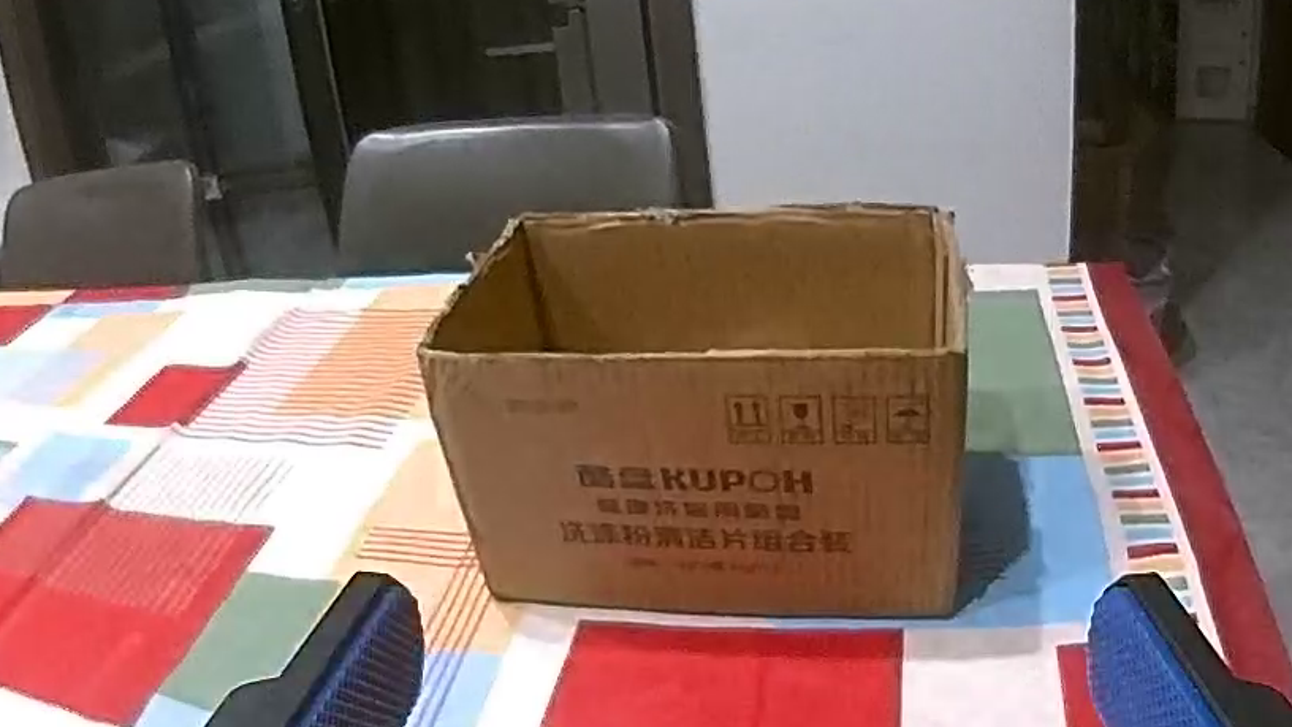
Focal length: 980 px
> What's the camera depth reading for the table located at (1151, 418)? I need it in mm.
~572 mm
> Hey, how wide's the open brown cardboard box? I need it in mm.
~234 mm
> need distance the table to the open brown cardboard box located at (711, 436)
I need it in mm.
~314 mm
